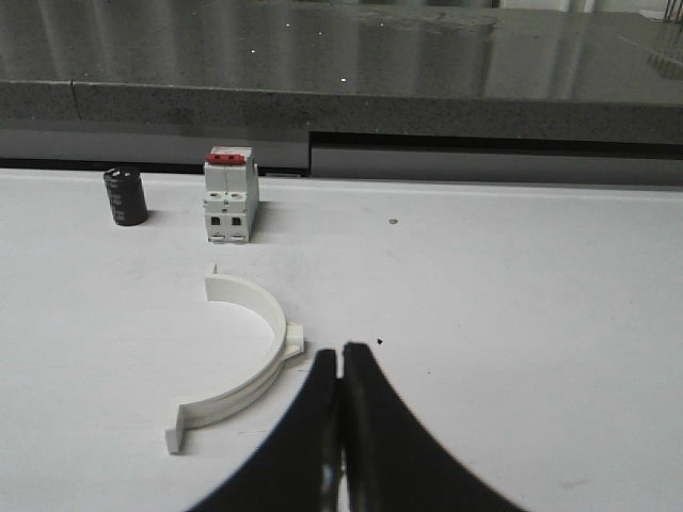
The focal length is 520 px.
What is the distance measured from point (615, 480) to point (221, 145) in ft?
1.455

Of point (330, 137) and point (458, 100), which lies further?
point (330, 137)

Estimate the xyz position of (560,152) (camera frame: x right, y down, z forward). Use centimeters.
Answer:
(23.5, -9.7, 55.9)

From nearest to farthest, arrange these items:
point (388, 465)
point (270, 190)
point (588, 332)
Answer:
1. point (388, 465)
2. point (588, 332)
3. point (270, 190)

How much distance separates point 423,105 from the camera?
51.8cm

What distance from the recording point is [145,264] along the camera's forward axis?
0.434 metres

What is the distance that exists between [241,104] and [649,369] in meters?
0.410

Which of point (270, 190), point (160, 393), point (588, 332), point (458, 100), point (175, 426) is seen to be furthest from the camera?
point (270, 190)

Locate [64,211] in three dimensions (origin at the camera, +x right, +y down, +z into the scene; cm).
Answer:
(-25.9, -3.0, 50.1)

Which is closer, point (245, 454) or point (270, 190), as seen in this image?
point (245, 454)

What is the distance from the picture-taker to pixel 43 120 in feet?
1.786

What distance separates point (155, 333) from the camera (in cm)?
36.3

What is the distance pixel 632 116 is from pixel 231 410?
0.465 m

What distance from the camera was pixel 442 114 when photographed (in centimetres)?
52.3

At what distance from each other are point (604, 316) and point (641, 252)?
4.60 inches

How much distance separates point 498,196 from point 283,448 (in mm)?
519

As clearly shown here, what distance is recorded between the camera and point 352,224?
1.633ft

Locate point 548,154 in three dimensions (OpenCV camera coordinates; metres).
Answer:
(0.221, -0.094, 0.558)

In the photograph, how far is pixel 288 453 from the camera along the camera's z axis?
0.242 ft

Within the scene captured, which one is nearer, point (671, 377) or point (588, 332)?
point (671, 377)

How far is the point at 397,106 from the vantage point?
0.519 m

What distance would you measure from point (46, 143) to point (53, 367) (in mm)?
328

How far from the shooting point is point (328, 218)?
19.93 inches
